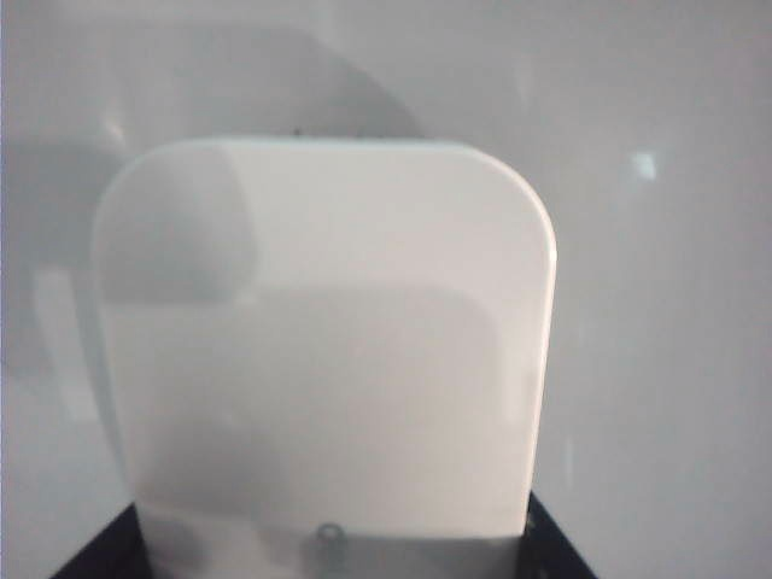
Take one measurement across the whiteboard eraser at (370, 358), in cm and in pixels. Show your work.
Real size ≈ 6.4 cm
Edge pixels: (105, 358), (545, 358)
Size in pixels = 545 - 105 = 440 px
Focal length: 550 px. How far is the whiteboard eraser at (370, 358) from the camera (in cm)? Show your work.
Distance from the camera = focal length · real size / size in pixels = 550 · 6.4 / 440 = 8.0 cm
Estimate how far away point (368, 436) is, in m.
0.082
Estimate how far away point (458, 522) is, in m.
0.087
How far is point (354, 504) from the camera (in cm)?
8.5
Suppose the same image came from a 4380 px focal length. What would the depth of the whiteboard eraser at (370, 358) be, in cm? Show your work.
Distance from the camera = focal length · real size / size in pixels = 4380 · 6.4 / 440 = 63.7 cm
